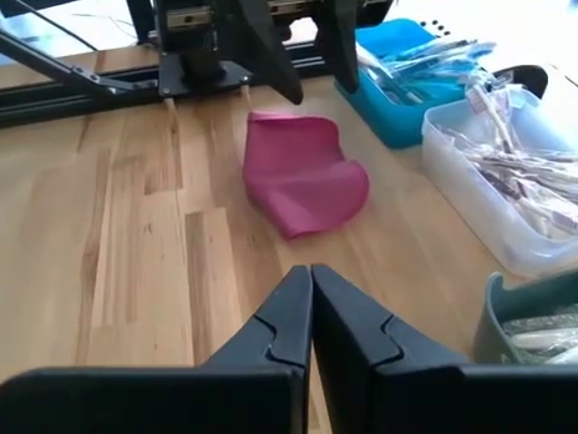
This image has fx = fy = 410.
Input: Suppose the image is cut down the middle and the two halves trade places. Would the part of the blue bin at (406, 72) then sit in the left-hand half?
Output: Yes.
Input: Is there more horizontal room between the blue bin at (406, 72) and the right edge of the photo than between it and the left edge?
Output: No.
